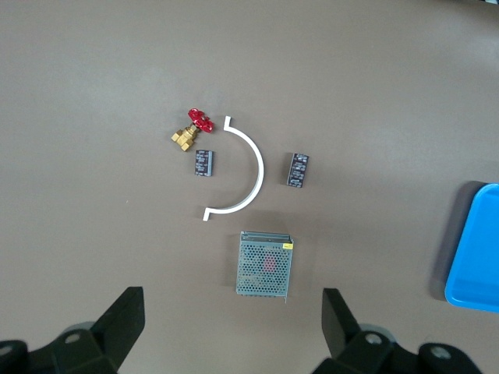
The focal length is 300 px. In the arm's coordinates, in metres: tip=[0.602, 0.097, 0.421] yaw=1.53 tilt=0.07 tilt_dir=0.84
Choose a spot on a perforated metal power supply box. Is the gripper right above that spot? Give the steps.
Perforated metal power supply box: pixel (266, 252)
Spot straight below the gripper: (234, 192)
Gap right in the picture ≈ 0.057 m
Gap up in the picture ≈ -0.111 m
Picture right, in the arm's axes = (cos(yaw), sin(yaw)) = (cos(1.53), sin(1.53)) = (0.041, 0.999)
Picture up, in the arm's axes = (-sin(yaw), cos(yaw)) = (-0.999, 0.041)
Move = gap right × picture right + gap up × picture up = 0.057 × (0.041, 0.999) + (-0.111) × (-0.999, 0.041) = (0.113, 0.052) m
Target = tip + move = (0.602, 0.097) + (0.113, 0.052) = (0.715, 0.149) m
Length of the move = √(0.113² + 0.052²) = 0.124 m
Lined up (within 0.02 m)? 0.124 ≥ 0.02, so no
